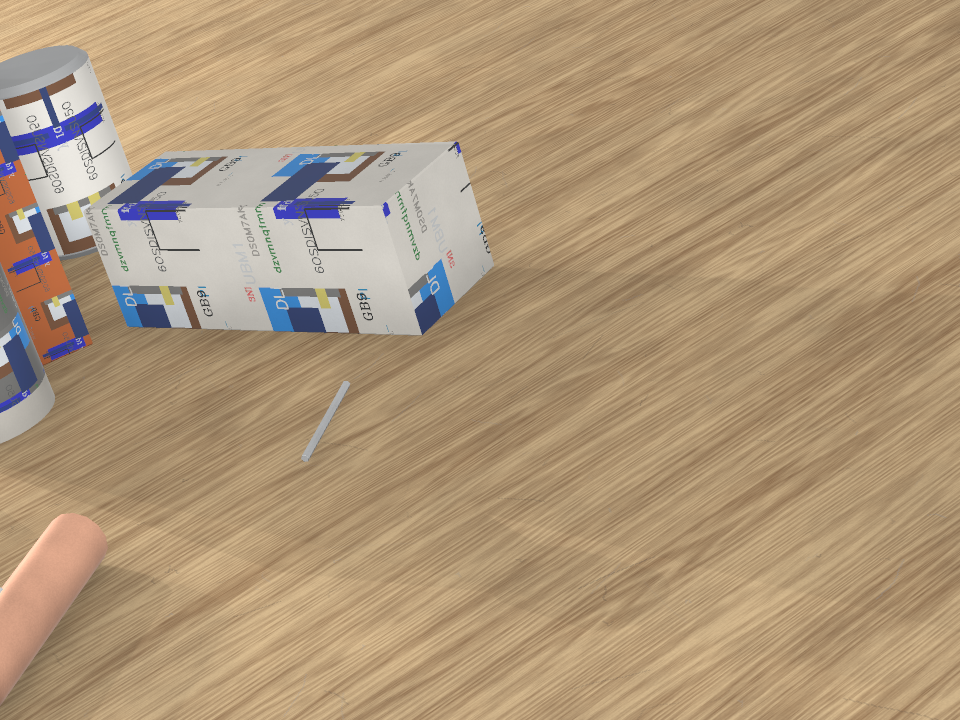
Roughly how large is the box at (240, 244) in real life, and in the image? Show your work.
Real size ≈ 20.8 cm
Endpoints: (98, 250), (485, 236)
Size in pixels = √((485 − 98)² + (250 − 236)²) = 387 px
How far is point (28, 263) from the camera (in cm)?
105.8
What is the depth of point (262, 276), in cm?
102.1
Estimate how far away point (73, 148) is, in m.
1.180
